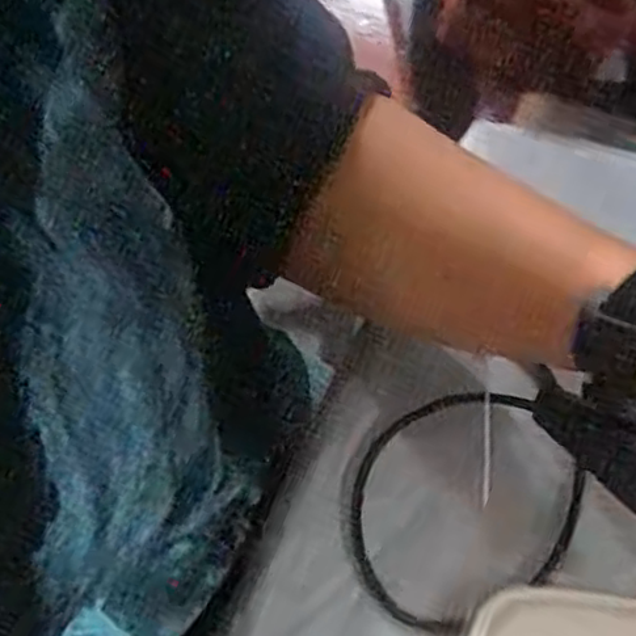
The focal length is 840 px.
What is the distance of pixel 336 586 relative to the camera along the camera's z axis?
37.6 cm

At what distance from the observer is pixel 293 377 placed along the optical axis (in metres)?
0.38

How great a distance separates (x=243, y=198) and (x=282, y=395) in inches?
3.61

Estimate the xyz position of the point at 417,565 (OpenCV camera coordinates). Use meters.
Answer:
(0.044, 0.110, 0.370)

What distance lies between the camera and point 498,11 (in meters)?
0.47

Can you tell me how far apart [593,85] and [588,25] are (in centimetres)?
4.4

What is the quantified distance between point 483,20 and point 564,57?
52 mm

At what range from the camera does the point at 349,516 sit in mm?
380

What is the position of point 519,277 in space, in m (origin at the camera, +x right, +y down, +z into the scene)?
(0.078, -0.016, 0.323)

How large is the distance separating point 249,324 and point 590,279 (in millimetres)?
145

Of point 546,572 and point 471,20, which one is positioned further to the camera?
point 471,20

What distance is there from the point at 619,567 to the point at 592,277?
5.79 inches

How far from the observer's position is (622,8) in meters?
0.43

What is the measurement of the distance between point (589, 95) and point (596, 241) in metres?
0.21

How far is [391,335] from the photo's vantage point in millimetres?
360

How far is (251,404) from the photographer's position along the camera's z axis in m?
0.38

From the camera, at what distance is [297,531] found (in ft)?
1.25

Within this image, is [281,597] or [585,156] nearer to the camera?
[281,597]

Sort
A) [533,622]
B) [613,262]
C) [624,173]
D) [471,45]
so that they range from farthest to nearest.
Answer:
1. [471,45]
2. [624,173]
3. [533,622]
4. [613,262]

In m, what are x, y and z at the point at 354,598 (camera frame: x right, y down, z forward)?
(0.016, 0.125, 0.373)

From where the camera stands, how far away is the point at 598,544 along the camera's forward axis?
37.7cm

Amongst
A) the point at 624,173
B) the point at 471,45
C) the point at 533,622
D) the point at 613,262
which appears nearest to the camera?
the point at 613,262

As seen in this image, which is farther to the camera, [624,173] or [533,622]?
[624,173]
